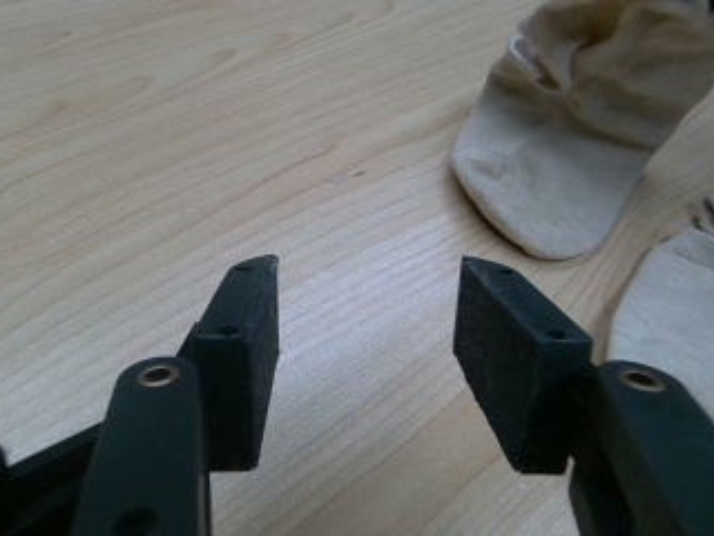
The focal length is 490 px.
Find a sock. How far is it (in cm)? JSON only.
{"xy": [612, 63], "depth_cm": 17.7}
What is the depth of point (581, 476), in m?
0.069
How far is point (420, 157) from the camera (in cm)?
22.2
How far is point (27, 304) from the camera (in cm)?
16.4
